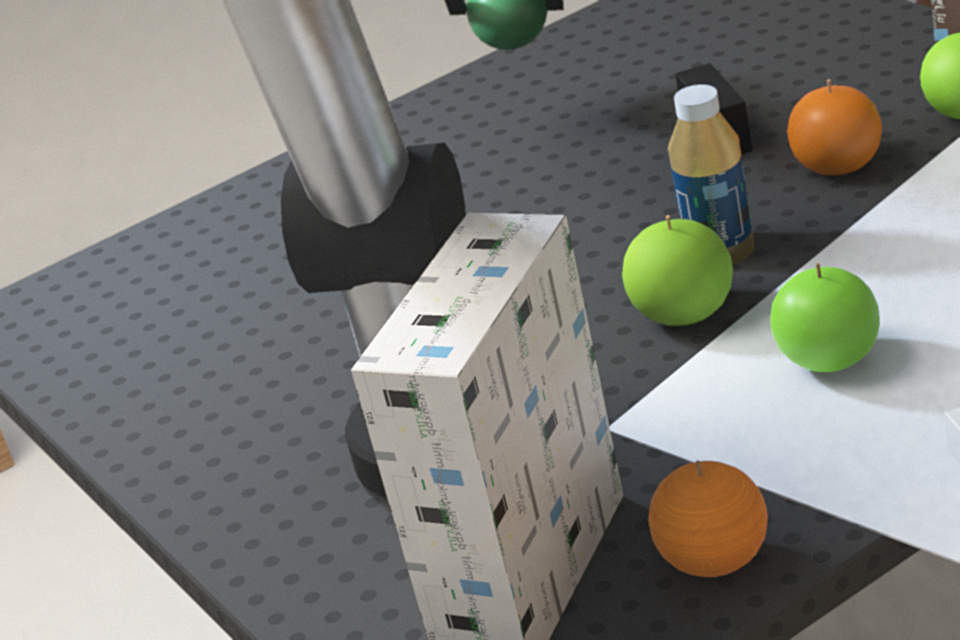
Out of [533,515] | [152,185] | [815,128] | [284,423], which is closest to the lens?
[533,515]

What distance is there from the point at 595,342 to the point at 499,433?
33.8 centimetres

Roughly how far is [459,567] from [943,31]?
0.721 metres

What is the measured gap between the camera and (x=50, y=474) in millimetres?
2486

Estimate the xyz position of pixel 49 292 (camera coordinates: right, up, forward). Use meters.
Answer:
(-0.352, 0.022, 1.581)

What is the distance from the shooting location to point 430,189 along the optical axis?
3.740ft

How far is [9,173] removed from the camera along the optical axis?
10.822ft

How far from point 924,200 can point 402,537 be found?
557 mm

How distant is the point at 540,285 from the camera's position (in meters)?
1.067

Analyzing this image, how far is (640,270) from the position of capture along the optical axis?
131.8 centimetres

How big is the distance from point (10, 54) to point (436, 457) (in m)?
2.954

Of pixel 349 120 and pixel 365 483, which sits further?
pixel 365 483

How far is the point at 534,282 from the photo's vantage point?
1.059m

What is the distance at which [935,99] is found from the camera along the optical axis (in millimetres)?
1491

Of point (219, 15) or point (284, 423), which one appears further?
point (219, 15)

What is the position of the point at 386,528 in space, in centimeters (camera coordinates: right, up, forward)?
(-5.9, -13.2, 122.2)

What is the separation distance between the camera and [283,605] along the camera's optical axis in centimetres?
117.8
